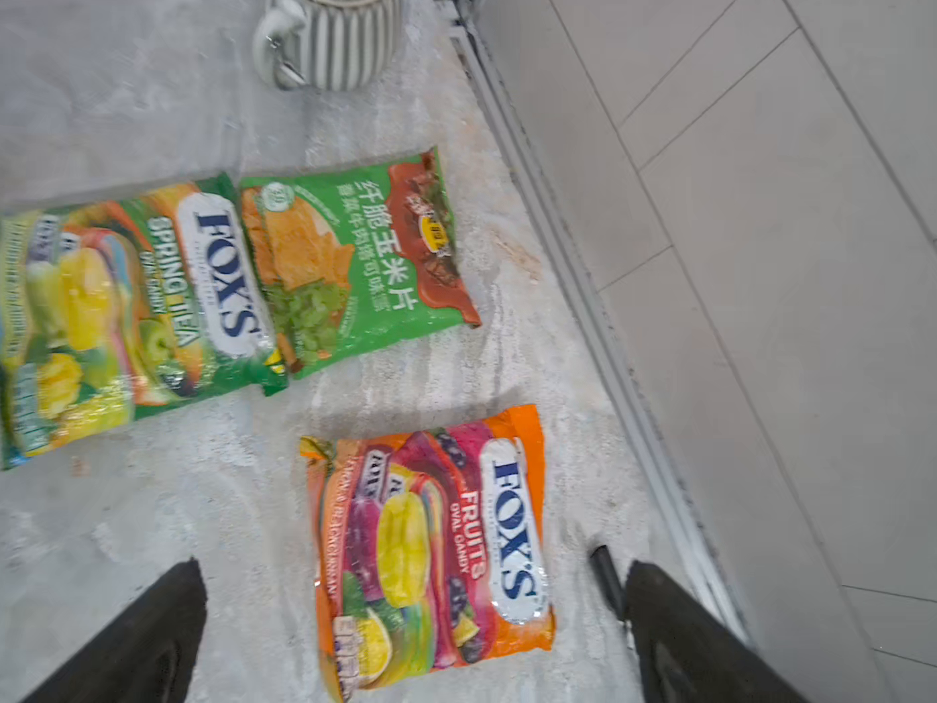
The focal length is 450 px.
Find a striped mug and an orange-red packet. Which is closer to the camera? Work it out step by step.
Striped mug: pixel (328, 27), depth: about 29.3 cm
Orange-red packet: pixel (427, 503), depth: about 25.5 cm
Compare the depths: 25.5 < 29.3
Closer to the camera: orange-red packet
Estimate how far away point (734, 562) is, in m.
0.35
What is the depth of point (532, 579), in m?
0.26
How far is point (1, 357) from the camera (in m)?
0.24
